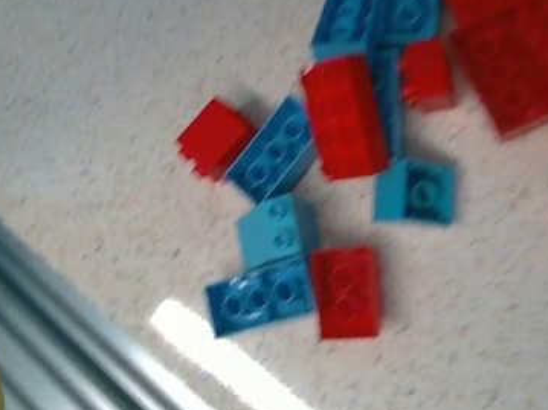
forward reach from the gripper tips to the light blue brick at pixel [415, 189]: 20.6 centimeters
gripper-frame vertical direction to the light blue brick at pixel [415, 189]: down
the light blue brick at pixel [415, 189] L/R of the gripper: right
